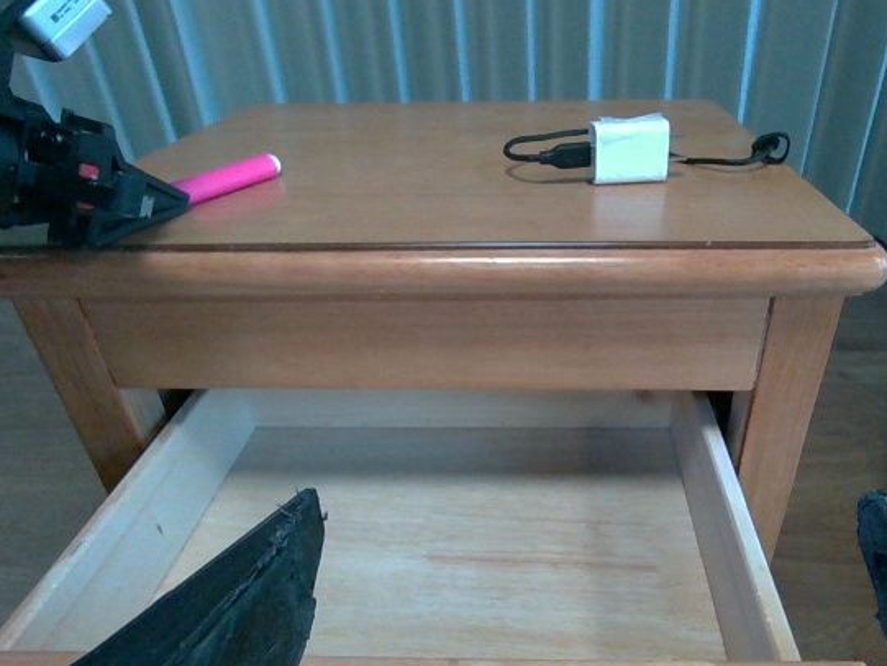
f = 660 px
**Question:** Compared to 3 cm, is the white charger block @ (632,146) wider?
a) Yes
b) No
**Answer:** a

